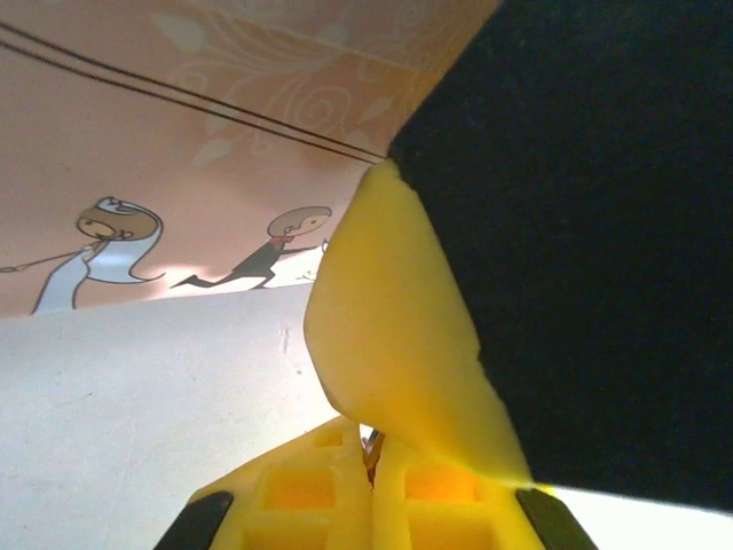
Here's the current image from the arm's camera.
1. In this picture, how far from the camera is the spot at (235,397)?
It's roughly 117 mm from the lens.
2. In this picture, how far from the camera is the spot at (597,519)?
It's roughly 176 mm from the lens.
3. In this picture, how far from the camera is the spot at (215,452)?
It's roughly 109 mm from the lens.
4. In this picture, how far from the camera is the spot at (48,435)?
It's roughly 92 mm from the lens.
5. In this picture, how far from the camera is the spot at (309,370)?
It's roughly 133 mm from the lens.
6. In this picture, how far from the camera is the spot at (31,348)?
It's roughly 96 mm from the lens.
